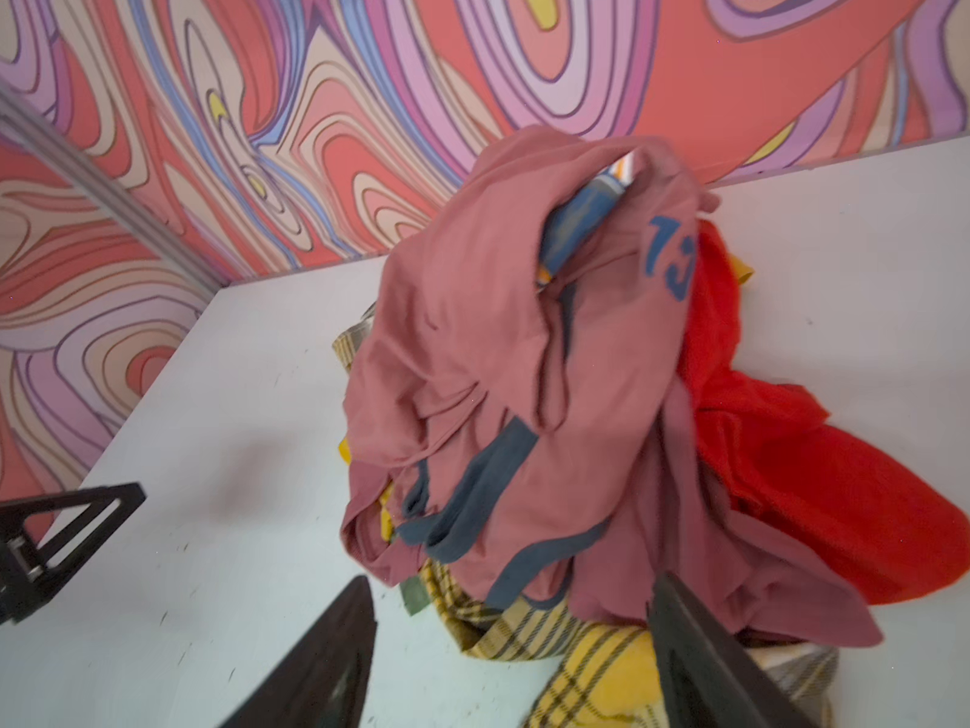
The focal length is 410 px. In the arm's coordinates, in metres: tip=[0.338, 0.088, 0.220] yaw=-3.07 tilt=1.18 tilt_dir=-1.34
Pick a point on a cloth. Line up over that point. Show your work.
Cloth: at (754, 580)
Going straight down, the gripper lands at: (607, 658)
Offset right in the picture ≈ 0.075 m
Offset up in the picture ≈ 0.027 m
Picture right, in the arm's axes = (cos(yaw), sin(yaw)) = (cos(-3.07), sin(-3.07)) = (-0.997, -0.072)
Picture up, in the arm's axes = (-sin(yaw), cos(yaw)) = (0.072, -0.997)
Move = offset right · picture right + offset up · picture up = 0.075 · (-0.997, -0.072) + 0.027 · (0.072, -0.997) = (-0.073, -0.032) m
Goal = tip + move = (0.338, 0.088) + (-0.073, -0.032) = (0.265, 0.056) m
Distance to move = √((-0.073)² + (-0.032)²) = 0.080 m
Lined up before moving (within 0.02 m)? 0.080 ≥ 0.02, so no
